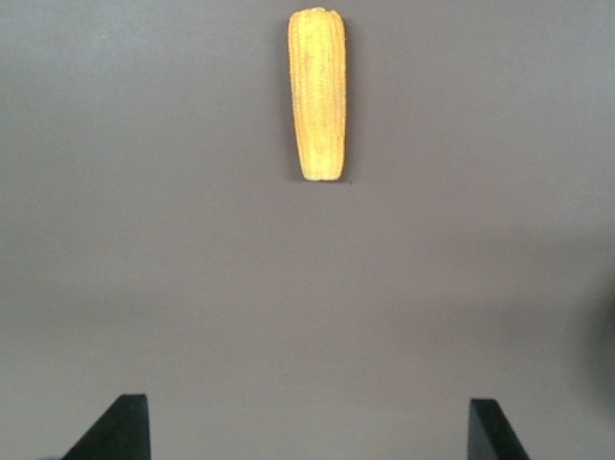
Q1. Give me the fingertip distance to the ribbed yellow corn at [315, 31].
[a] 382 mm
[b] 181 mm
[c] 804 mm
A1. [a] 382 mm

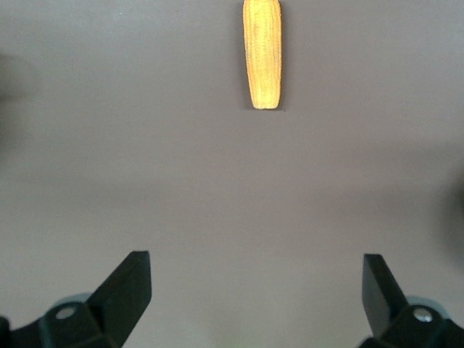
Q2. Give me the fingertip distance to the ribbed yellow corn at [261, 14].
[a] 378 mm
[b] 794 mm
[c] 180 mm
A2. [a] 378 mm

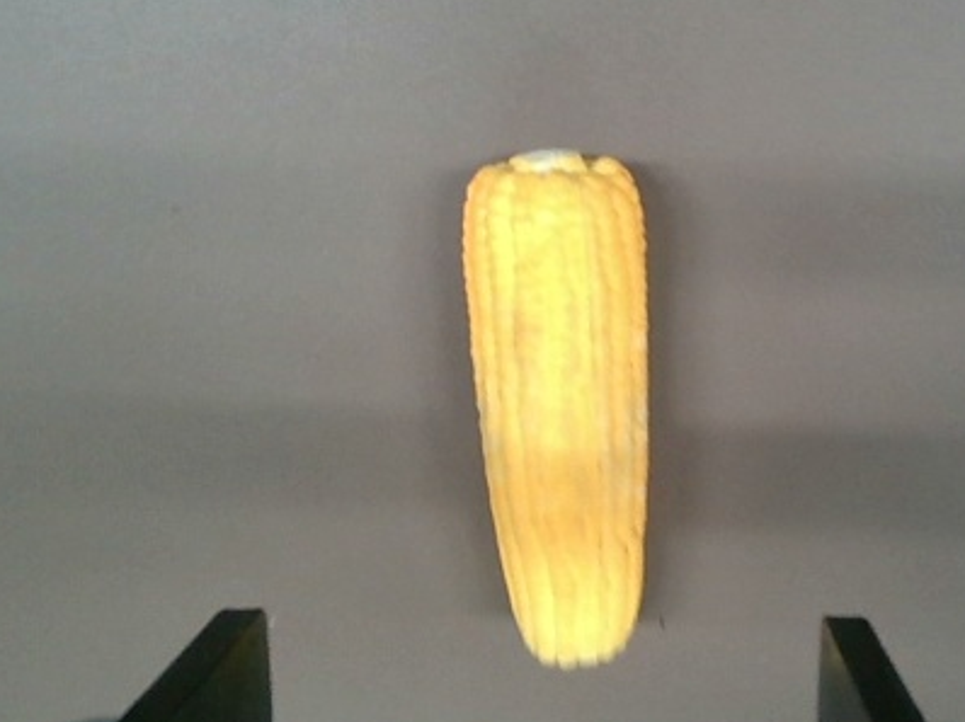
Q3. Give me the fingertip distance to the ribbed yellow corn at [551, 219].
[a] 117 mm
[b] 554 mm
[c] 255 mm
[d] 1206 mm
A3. [a] 117 mm

